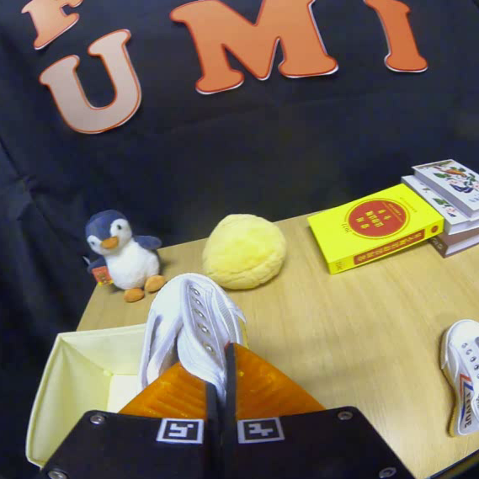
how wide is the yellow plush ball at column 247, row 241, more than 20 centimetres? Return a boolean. False
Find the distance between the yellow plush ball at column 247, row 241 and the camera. Somewhere near 48 centimetres.
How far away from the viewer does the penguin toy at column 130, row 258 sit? That's 56 centimetres.
